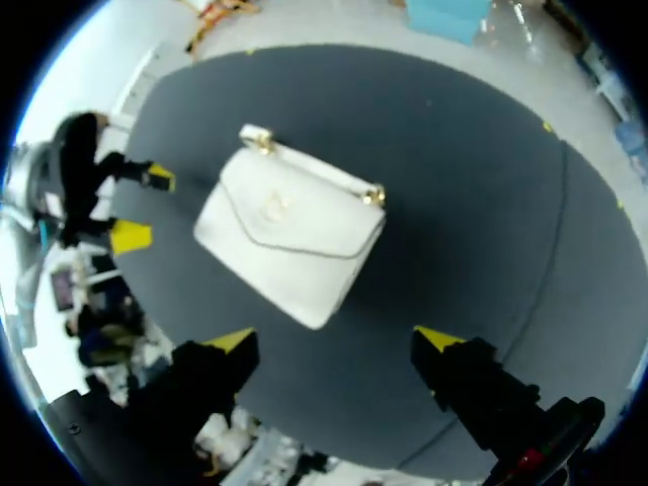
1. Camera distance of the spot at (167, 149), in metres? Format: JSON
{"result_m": 0.349}
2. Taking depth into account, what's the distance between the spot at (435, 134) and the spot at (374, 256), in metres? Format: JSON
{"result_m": 0.173}
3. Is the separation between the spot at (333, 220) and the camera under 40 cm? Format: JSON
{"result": true}
